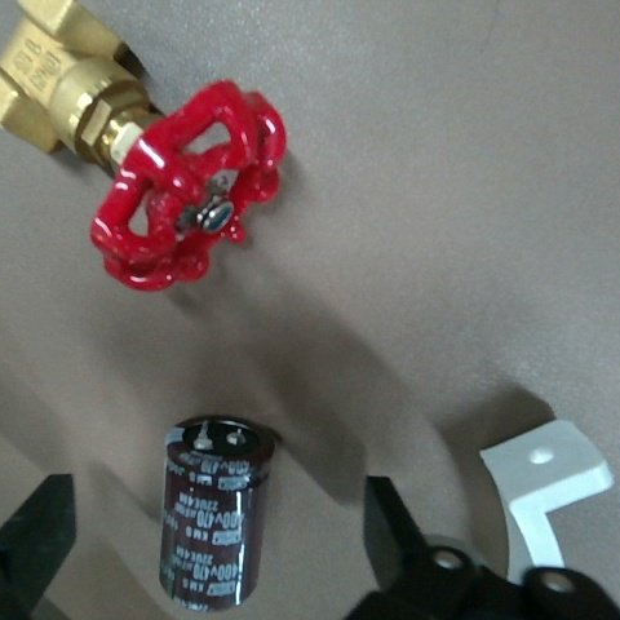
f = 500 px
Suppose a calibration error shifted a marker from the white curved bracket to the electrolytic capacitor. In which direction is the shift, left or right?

left

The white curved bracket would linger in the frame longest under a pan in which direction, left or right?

right

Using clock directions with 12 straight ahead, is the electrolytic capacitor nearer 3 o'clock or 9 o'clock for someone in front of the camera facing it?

3 o'clock

